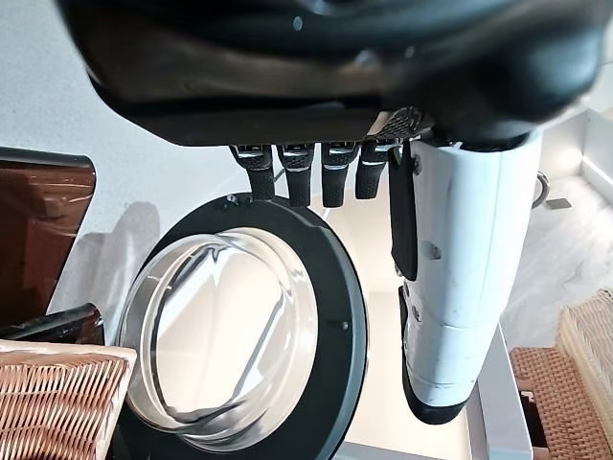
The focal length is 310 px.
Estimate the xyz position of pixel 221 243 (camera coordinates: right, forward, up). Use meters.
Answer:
(-0.119, 0.391, -0.023)

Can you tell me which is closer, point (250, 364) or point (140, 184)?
point (250, 364)

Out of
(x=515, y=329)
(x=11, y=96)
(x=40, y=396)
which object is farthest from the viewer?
(x=515, y=329)

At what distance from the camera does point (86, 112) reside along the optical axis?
638mm

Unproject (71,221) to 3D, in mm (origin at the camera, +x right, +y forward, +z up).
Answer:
(-295, 372, 5)

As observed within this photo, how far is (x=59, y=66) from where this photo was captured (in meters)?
0.600

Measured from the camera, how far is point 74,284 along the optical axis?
60.3cm

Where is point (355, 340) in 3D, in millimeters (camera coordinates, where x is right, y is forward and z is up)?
(44, 335, -125)

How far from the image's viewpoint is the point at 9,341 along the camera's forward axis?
0.284 metres

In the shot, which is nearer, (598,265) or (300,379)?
(300,379)

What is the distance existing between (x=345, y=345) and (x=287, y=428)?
0.108 meters

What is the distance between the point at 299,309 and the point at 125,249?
0.526 meters

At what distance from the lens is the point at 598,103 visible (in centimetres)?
115.6

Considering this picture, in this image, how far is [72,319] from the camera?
36.7cm

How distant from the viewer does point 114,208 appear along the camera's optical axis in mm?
676

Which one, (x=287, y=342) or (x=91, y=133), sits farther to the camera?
(x=91, y=133)

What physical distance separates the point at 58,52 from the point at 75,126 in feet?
0.466

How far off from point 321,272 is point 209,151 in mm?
695

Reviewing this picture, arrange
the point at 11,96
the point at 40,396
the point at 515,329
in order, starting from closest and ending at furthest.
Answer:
the point at 40,396
the point at 11,96
the point at 515,329

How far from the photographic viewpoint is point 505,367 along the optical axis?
353mm

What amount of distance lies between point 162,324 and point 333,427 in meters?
0.266

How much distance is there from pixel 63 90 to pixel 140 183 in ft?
0.737

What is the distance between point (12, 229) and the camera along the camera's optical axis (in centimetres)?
34.2
